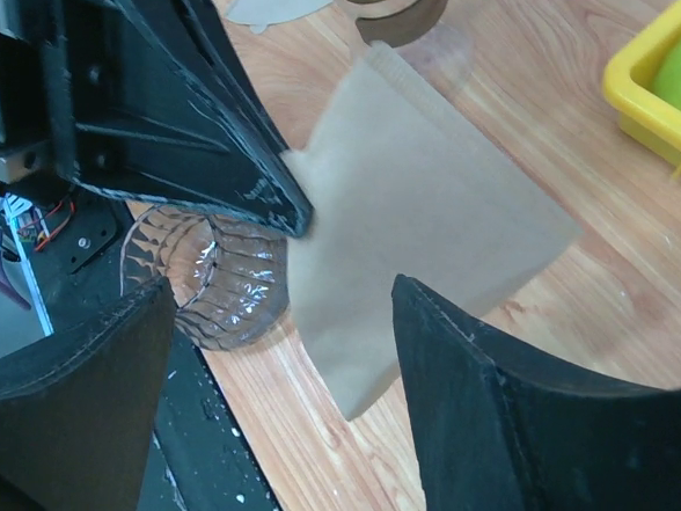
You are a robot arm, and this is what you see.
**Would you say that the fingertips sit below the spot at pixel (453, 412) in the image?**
no

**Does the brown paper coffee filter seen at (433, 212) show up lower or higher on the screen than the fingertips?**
higher

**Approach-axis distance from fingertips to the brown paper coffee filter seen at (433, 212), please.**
2.5 cm

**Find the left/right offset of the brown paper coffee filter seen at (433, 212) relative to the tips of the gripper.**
right 5.4 cm

